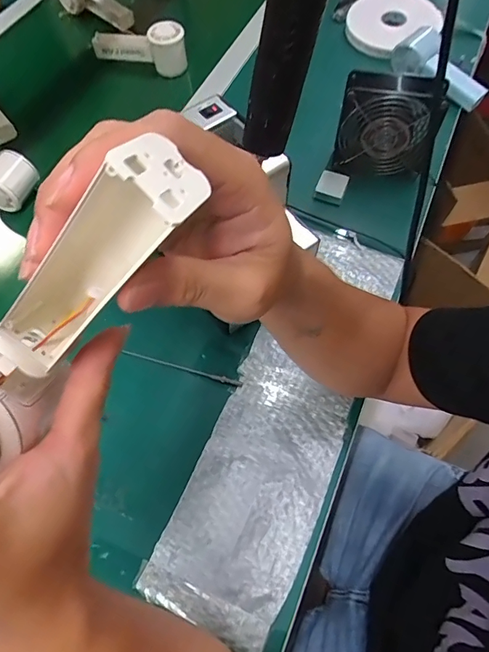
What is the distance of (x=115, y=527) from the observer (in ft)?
1.342

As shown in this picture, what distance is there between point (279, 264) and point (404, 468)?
1.548 ft

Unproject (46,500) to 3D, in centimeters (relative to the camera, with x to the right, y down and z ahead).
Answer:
(-7.5, 6.6, 16.5)

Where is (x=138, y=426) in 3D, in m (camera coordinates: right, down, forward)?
(-0.110, 0.103, 0.451)

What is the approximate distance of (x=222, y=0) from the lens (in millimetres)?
1052

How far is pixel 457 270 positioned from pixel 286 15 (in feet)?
2.453

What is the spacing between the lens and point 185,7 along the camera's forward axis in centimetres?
118.7

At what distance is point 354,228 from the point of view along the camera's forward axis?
54.8 centimetres

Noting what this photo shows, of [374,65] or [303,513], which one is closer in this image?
[303,513]

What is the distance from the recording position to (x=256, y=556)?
1.292 feet

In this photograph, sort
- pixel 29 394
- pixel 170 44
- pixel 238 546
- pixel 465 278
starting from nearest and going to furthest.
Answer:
pixel 29 394 < pixel 238 546 < pixel 170 44 < pixel 465 278

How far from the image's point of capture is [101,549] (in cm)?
40.1

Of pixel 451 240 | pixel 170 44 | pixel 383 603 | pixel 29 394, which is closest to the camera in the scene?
pixel 29 394

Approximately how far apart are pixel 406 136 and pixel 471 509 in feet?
1.386

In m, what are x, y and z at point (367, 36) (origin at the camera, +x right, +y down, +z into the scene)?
(0.231, -0.545, 0.821)

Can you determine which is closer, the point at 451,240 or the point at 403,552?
the point at 403,552

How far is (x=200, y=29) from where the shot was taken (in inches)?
47.55

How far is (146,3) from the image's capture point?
2.985 ft

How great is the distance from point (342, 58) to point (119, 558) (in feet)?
2.654

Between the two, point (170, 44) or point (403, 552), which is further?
point (170, 44)

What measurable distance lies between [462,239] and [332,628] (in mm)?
1132

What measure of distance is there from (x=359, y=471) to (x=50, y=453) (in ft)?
1.588

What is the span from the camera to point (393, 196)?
1.872 feet
